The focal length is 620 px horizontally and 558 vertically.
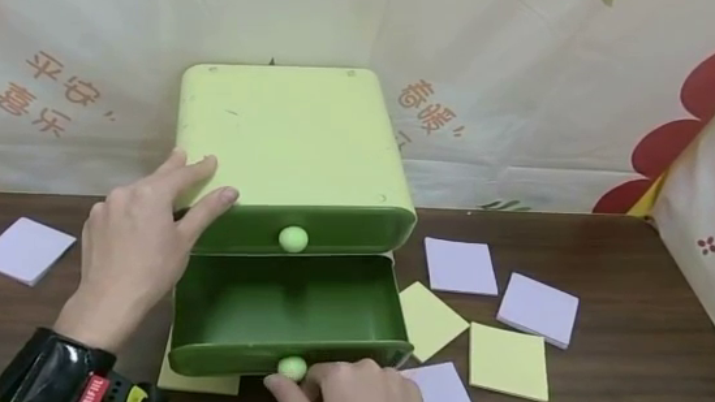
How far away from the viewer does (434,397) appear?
614 mm

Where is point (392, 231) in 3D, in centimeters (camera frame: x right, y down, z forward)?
(2.8, 2.8, 52.3)

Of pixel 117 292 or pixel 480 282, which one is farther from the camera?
pixel 480 282

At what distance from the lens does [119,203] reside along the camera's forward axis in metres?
0.413

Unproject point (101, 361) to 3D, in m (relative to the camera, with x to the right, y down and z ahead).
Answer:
(-0.157, 0.110, 0.370)

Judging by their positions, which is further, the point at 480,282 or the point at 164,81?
the point at 480,282

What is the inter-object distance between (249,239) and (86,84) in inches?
10.26

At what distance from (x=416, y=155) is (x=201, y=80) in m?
0.284

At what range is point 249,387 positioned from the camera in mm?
594

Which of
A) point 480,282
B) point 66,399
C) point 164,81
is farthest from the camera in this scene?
point 480,282

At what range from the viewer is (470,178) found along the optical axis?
0.768 m

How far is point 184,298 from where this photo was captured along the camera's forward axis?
0.561 m

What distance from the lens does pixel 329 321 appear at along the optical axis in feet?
1.863

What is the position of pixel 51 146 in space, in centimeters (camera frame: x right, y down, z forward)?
(-33.6, -6.6, 64.6)

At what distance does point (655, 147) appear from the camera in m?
0.770

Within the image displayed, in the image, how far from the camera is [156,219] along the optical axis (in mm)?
411

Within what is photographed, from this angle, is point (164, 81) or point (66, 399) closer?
point (66, 399)

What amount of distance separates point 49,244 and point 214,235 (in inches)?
10.76

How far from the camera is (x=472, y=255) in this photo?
75.2 cm

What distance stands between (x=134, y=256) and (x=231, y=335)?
6.99 inches

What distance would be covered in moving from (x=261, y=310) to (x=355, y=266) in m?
0.106

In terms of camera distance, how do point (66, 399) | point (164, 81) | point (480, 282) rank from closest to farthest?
point (66, 399), point (164, 81), point (480, 282)

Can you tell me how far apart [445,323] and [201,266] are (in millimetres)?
269
